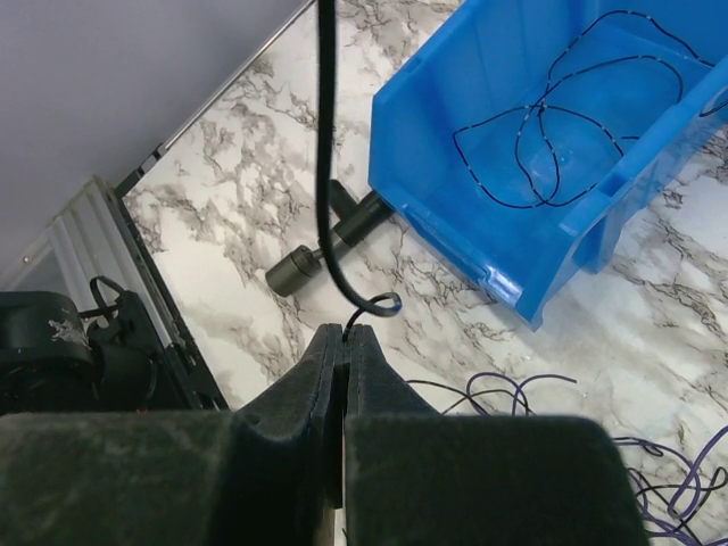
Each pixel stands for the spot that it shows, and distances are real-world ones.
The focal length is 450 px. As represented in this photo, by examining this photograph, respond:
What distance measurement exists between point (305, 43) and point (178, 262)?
0.896ft

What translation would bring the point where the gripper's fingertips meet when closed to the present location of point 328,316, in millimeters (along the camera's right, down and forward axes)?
(-26, 14, 221)

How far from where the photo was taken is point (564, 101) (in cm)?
34.2

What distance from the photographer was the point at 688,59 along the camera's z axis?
0.313 metres

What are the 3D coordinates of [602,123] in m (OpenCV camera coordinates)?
(0.173, -0.112, 0.326)

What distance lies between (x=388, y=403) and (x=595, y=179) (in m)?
0.298

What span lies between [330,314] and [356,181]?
0.122 meters

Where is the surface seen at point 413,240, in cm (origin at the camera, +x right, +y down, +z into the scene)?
(3.7, -2.8, 36.1)

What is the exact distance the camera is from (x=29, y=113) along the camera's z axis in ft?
1.539

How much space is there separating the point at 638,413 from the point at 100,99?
59.1 cm

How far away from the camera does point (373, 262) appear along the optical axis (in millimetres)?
369

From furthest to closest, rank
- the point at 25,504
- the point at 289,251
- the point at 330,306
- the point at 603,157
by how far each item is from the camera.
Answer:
the point at 289,251 > the point at 330,306 > the point at 603,157 > the point at 25,504

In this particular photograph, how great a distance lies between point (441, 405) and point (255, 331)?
0.177 meters

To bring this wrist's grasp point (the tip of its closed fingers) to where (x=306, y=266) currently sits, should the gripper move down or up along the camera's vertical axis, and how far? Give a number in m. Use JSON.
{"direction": "up", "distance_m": 0.027}

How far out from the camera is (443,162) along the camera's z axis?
0.348 metres

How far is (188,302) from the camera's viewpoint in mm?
436

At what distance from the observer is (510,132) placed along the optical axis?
351 millimetres

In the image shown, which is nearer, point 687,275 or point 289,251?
point 687,275

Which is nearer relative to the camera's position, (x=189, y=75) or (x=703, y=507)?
(x=703, y=507)

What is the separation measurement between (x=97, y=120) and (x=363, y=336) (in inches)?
21.02

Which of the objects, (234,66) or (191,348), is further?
(234,66)

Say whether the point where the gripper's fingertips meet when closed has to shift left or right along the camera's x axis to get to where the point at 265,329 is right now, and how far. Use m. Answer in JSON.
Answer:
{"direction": "left", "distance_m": 0.083}

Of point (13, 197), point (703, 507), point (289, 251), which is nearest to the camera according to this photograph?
point (703, 507)

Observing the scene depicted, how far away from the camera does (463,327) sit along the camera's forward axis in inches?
12.75

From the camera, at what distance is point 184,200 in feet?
1.586

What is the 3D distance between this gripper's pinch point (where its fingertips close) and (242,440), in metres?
0.112

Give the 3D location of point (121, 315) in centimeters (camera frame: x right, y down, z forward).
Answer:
(-25.3, 4.1, 45.6)
